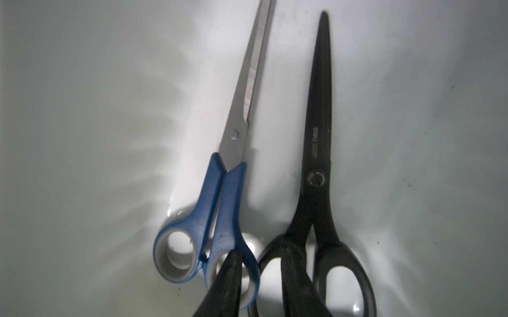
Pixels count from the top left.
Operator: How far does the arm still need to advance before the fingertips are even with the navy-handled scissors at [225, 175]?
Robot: Approx. 0.9 inches.
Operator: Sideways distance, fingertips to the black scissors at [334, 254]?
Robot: That's 1.6 inches right.
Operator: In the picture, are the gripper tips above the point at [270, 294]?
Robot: Yes.
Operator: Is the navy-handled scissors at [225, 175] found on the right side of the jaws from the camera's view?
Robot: No
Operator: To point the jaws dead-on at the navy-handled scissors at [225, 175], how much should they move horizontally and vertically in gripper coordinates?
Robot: It's 0.7 inches left and 1.4 inches up in the gripper's frame.
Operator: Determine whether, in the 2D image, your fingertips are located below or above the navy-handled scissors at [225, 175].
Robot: In the 2D image, the fingertips are below the navy-handled scissors at [225, 175].
